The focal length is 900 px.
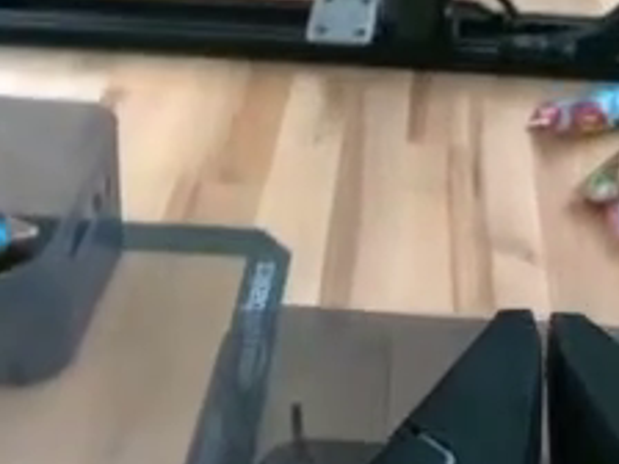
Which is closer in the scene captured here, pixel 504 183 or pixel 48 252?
pixel 48 252

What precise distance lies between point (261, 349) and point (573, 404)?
1.281 feet

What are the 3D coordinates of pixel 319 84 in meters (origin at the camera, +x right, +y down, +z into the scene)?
(0.009, -0.110, 0.669)

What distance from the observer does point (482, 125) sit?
0.63m

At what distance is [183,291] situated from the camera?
1.682 feet

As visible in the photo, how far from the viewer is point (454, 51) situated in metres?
0.67

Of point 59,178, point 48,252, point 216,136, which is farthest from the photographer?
point 216,136

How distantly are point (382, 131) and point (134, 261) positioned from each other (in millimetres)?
196

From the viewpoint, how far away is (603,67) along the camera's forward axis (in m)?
0.66

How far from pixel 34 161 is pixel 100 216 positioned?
0.245ft

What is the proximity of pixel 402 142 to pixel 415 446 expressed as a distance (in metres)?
0.55

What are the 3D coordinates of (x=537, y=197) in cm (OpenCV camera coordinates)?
(14.8, -2.2, 56.3)

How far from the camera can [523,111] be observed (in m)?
0.64

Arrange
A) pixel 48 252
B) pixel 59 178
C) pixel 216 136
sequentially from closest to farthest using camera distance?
pixel 48 252
pixel 59 178
pixel 216 136

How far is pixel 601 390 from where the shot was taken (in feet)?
0.26

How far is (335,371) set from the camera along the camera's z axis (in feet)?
1.34

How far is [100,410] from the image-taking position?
1.489 feet

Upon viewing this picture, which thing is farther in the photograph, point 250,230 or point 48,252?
point 250,230

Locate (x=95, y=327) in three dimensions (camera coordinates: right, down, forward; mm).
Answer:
(-109, 49, 494)

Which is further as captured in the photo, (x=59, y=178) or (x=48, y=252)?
(x=59, y=178)

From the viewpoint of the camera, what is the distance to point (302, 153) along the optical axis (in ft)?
1.99

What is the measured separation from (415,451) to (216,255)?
467mm

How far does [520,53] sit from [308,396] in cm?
36.5
